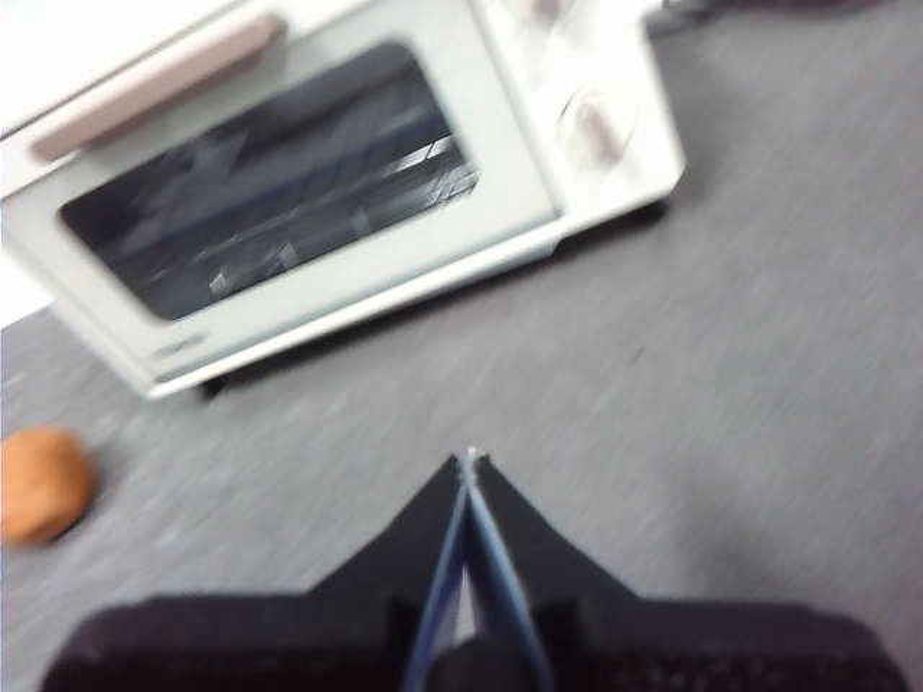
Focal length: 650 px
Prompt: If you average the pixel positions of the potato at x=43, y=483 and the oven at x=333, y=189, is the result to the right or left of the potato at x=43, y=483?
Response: Right

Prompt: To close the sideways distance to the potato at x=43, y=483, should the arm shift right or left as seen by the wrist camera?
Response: Left

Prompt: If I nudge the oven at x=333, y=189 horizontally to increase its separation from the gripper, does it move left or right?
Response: Left

